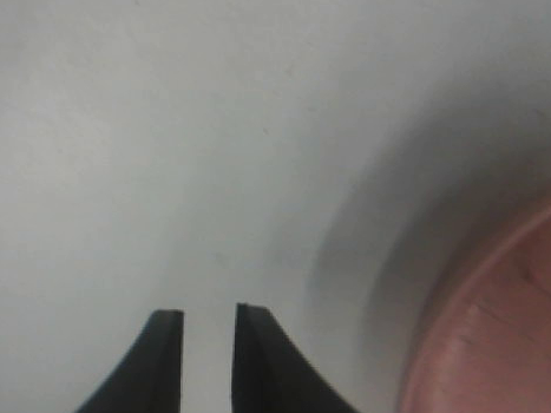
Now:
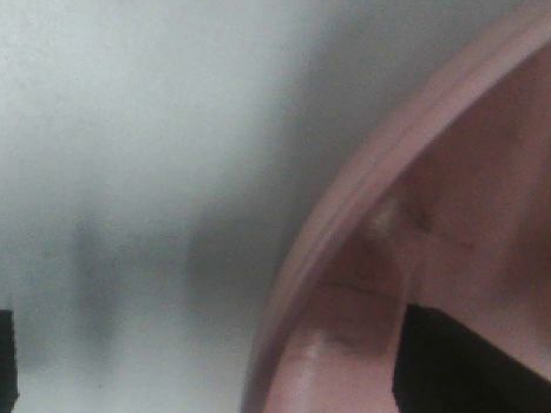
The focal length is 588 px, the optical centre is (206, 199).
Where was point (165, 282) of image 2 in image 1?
[398, 305]
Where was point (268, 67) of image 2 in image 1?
[483, 197]
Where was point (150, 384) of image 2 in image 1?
[372, 368]
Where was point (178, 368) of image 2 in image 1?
[391, 362]
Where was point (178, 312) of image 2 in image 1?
[400, 325]
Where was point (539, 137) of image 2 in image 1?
out of view
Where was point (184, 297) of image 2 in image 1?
[406, 317]
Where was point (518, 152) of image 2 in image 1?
out of view
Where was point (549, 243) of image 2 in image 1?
out of view
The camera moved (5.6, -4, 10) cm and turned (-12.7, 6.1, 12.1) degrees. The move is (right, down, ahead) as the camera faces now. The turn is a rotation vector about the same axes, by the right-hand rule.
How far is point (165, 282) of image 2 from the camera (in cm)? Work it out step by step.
Match in image 1: (398, 305)
Lens distortion: small
Without the rotation = (398, 305) rotated by (12.7, -6.1, -12.1) degrees = (333, 139)
Shift in x = 333 − 165 = 168 px
Pixels from centre = 333 − 206 = 127 px
Depth = (focal length × move right − pixels from centre × move ahead) / shift = (588 × 5.6 − 127 × 10) / 168 = (3292.8 − 1270) / 168 = 2022.8 / 168 = 12.0 cm
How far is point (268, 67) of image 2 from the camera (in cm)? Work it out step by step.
Match in image 1: (483, 197)
Lens distortion: small
Without the rotation = (483, 197) rotated by (12.7, -6.1, -12.1) degrees = (398, 16)
Shift in x = 398 − 268 = 130 px
Pixels from centre = 398 − 206 = 192 px
Depth = (focal length × move right − pixels from centre × move ahead) / shift = (588 × 5.6 − 192 × 10) / 130 = (3292.8 − 1920) / 130 = 1372.8 / 130 = 10.6 cm
